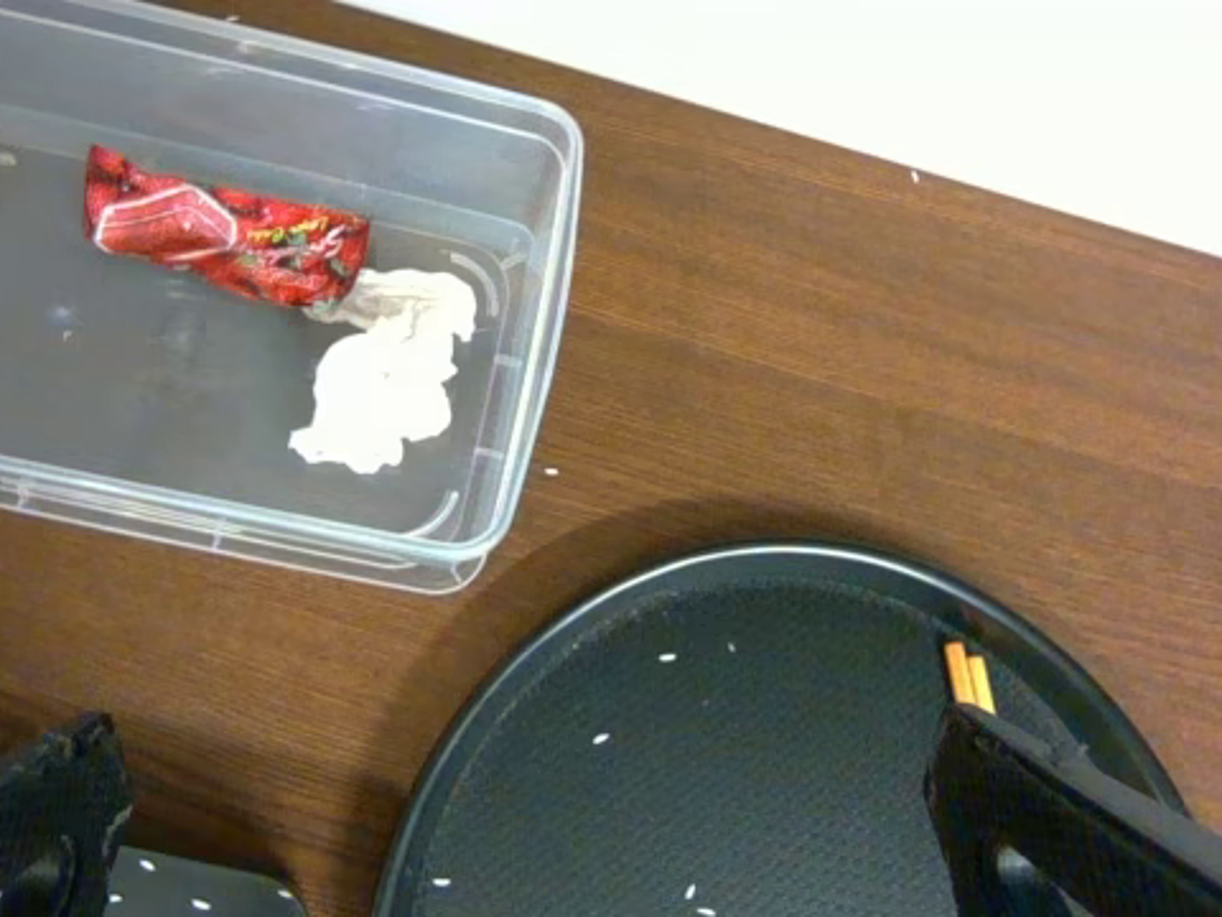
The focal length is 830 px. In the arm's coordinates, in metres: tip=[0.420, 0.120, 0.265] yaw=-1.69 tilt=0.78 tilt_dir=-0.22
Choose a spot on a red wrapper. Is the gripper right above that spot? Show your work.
Red wrapper: pixel (281, 250)
Going straight down, the gripper lands at: (466, 737)
Offset right in the picture ~ -0.094 m
Offset up in the picture ~ 0.211 m
Picture right, in the arm's axes = (cos(yaw), sin(yaw)) = (cos(-1.69), sin(-1.69)) = (-0.119, -0.993)
Picture up, in the arm's axes = (-sin(yaw), cos(yaw)) = (0.993, -0.119)
Move = offset right * picture right + offset up * picture up = -0.094 * (-0.119, -0.993) + 0.211 * (0.993, -0.119) = (0.221, 0.068) m
New position = tip + move = (0.420, 0.120) + (0.221, 0.068) = (0.641, 0.188) m
Length of the move = sqrt(0.221**2 + 0.068**2) = 0.231 m
Lined up (within 0.02 m)? 0.231 >= 0.02, so no
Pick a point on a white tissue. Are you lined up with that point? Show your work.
White tissue: pixel (411, 306)
Going straight down, the gripper lands at: (466, 737)
Offset right in the picture ~ -0.032 m
Offset up in the picture ~ 0.183 m
Picture right, in the arm's axes = (cos(yaw), sin(yaw)) = (cos(-1.69), sin(-1.69)) = (-0.119, -0.993)
Picture up, in the arm's axes = (-sin(yaw), cos(yaw)) = (0.993, -0.119)
Move = offset right * picture right + offset up * picture up = -0.032 * (-0.119, -0.993) + 0.183 * (0.993, -0.119) = (0.186, 0.010) m
New position = tip + move = (0.420, 0.120) + (0.186, 0.010) = (0.606, 0.130) m
Length of the move = sqrt(0.186**2 + 0.010**2) = 0.186 m
Lined up (within 0.02 m)? 0.186 >= 0.02, so no
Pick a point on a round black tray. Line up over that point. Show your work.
Round black tray: pixel (675, 765)
Going straight down, the gripper lands at: (466, 737)
Offset right in the picture ~ 0.091 m
Offset up in the picture ~ -0.011 m
Picture right, in the arm's axes = (cos(yaw), sin(yaw)) = (cos(-1.69), sin(-1.69)) = (-0.119, -0.993)
Picture up, in the arm's axes = (-sin(yaw), cos(yaw)) = (0.993, -0.119)
Move = offset right * picture right + offset up * picture up = 0.091 * (-0.119, -0.993) + (-0.011) * (0.993, -0.119) = (-0.022, -0.089) m
New position = tip + move = (0.420, 0.120) + (-0.022, -0.089) = (0.398, 0.031) m
Length of the move = sqrt((-0.022)**2 + (-0.089)**2) = 0.092 m
Lined up to begin with (within 0.02 m)? 0.092 >= 0.02, so no
